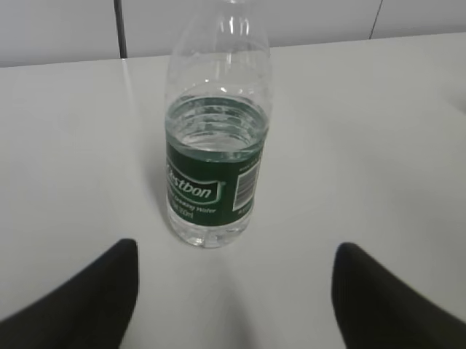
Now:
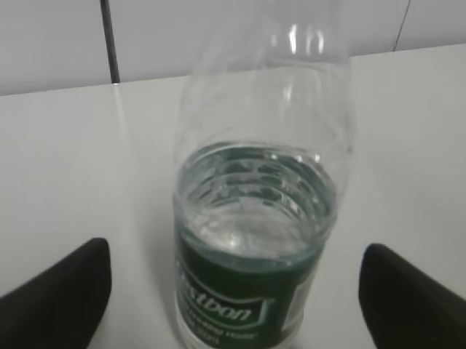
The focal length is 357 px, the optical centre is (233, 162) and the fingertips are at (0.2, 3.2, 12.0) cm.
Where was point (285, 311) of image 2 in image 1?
[233, 193]
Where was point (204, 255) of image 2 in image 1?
[183, 152]
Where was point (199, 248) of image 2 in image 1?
[180, 149]
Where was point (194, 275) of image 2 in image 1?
[177, 169]
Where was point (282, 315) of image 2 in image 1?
[231, 196]
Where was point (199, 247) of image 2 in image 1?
[181, 148]
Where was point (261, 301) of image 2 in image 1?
[216, 183]
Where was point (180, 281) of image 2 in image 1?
[169, 178]
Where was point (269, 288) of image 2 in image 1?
[222, 174]
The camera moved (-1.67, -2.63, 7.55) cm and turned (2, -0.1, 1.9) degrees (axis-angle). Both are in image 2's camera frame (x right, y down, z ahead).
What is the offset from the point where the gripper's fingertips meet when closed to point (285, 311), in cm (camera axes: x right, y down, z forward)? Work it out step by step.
Match in image 1: (233, 193)
Lens distortion: small
Without the rotation = (233, 193) rotated by (-2, 0.1, -1.9) degrees = (235, 206)
Shift in y = 206 - 311 = -105 px
Pixels from centre = 206 - 162 = 44 px
Depth = (focal length · move down - pixels from centre · move ahead) / shift = (357 · (-2.63) - 44 · 7.55) / (-105) = (-938.91 - 332.2) / (-105) = -1271.11 / (-105) = 12.1 cm
Right of the camera = (x - centre x) · depth / focal length = (285 - 233) · 12.1 / 357 = 1.8 cm
Down from the camera = (y - centre y) · depth / focal length = (311 - 162) · 12.1 / 357 = 5.1 cm
From the fingertips = (right, down, depth) - fingertips = (1.8, 5.1, 12.1) - (0.2, 3.2, 12.0) = (1.6, 1.9, 0.1) cm
Between the fingers? maybe
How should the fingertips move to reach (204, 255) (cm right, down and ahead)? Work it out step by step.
Match in image 1: (183, 152)
Lens distortion: small
Without the rotation = (183, 152) rotated by (-2, 0.1, -1.9) degrees = (184, 166)
Shift in y = 166 - 255 = -89 px
Pixels from centre = 166 - 162 = 4 px
Depth = (focal length · move down - pixels from centre · move ahead) / shift = (357 · (-2.63) - 4 · 7.55) / (-89) = (-938.91 - 30.2) / (-89) = -969.11 / (-89) = 10.9 cm
Right of the camera = (x - centre x) · depth / focal length = (204 - 233) · 10.9 / 357 = -0.9 cm
Down from the camera = (y - centre y) · depth / focal length = (255 - 162) · 10.9 / 357 = 2.8 cm
From the fingertips = (right, down, depth) - fingertips = (-0.9, 2.8, 10.9) - (0.2, 3.2, 12.0) = (-1.1, -0.4, -1.1) cm
Between the fingers? yes
